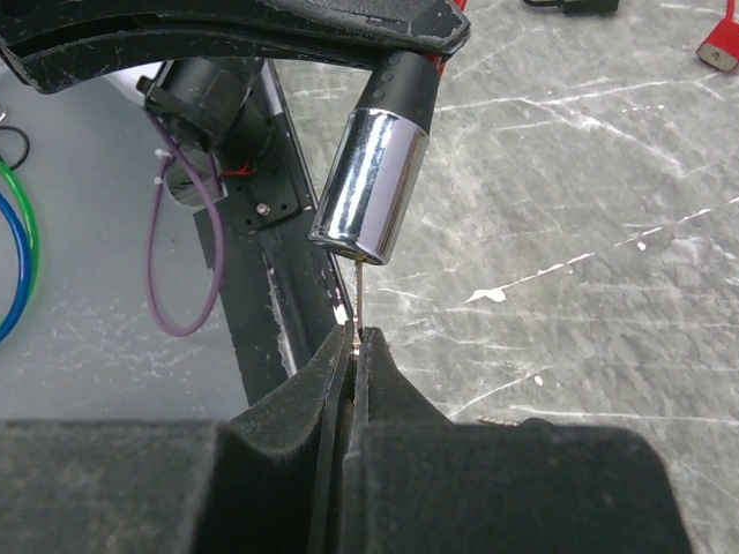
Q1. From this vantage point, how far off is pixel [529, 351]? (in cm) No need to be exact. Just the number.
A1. 42

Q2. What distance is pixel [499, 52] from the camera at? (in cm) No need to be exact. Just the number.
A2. 48

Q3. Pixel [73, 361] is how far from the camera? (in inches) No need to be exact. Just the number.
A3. 21

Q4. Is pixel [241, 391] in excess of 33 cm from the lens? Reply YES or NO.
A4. YES

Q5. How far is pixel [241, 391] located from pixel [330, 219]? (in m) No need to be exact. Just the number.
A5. 0.38

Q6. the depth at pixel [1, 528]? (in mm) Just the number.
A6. 30

